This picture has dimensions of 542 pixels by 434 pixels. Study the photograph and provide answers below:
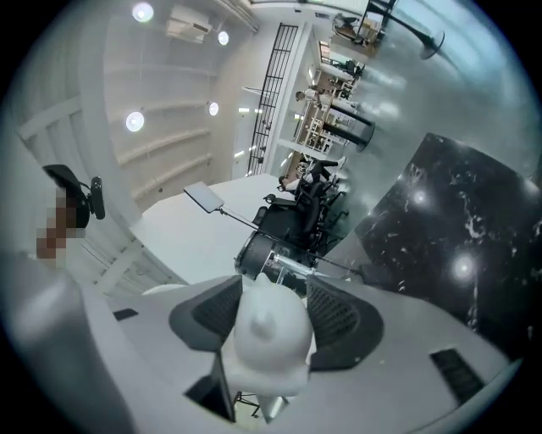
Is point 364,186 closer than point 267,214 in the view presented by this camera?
Yes

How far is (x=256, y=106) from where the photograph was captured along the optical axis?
16.234 ft

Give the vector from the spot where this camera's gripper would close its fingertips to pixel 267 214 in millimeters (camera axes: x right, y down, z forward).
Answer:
(-77, -36, 1856)

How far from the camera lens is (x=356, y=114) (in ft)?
4.751

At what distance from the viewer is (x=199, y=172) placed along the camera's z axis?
20.001ft

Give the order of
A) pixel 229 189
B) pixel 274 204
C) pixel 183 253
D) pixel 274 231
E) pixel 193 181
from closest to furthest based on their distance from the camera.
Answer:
pixel 183 253
pixel 274 231
pixel 274 204
pixel 229 189
pixel 193 181

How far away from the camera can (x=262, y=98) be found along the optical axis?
14.163 ft

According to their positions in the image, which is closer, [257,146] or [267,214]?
[267,214]

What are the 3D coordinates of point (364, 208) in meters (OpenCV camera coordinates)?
(0.932, -0.049, 1.131)

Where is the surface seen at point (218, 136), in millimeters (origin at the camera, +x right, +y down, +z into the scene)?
(-2744, -3972, 5649)

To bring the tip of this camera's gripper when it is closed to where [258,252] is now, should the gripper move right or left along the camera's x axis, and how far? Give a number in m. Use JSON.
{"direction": "left", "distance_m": 0.163}

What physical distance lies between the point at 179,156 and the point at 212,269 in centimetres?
589.7

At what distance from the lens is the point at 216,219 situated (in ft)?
7.374

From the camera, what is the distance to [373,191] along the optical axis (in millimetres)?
1073

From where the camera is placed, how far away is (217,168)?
22.965ft

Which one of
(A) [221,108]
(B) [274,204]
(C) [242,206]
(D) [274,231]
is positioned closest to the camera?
(D) [274,231]

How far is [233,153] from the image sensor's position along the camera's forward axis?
245.70 inches

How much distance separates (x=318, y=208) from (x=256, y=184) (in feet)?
9.089

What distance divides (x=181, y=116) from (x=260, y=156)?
419.9 centimetres

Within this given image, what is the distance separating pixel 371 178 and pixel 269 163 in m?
5.537

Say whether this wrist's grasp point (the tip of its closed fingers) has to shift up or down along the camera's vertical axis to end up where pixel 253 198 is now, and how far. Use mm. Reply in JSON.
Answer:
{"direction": "up", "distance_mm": 432}

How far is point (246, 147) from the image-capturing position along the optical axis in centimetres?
649.0

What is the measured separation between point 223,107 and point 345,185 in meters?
6.227

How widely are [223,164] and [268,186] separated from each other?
4465 mm

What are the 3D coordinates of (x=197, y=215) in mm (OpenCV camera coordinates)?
(-1447, 38, 2258)

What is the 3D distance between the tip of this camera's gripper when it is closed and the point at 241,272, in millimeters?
1580
